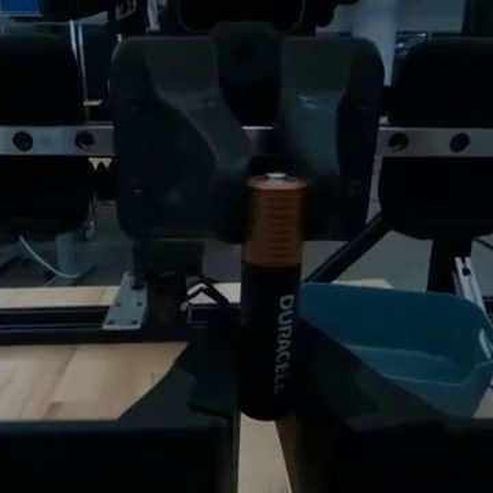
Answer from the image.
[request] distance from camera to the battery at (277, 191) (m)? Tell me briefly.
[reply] In camera coordinates, the battery at (277, 191) has a depth of 0.074 m.
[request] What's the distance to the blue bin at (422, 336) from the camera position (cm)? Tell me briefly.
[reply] The estimated depth of the blue bin at (422, 336) from the camera is 50.4 cm.
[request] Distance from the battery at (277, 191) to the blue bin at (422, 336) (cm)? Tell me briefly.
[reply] The 3D distance between the blue bin at (422, 336) and the battery at (277, 191) comes to 50.0 cm.
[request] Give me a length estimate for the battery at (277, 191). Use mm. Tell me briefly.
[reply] At full length, the battery at (277, 191) measures close to 45 mm.
